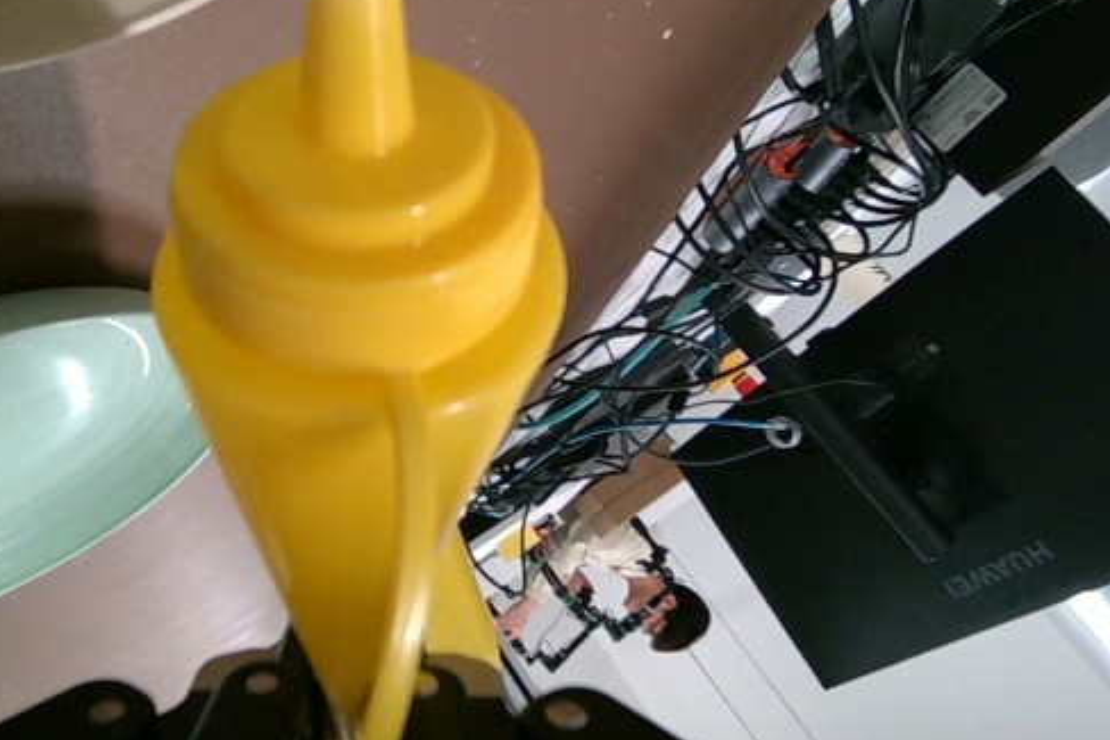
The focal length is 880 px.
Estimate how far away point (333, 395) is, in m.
0.108
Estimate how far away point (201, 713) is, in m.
0.112
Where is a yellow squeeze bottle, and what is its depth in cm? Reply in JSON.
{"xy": [358, 276], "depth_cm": 10.2}
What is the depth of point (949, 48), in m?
0.506
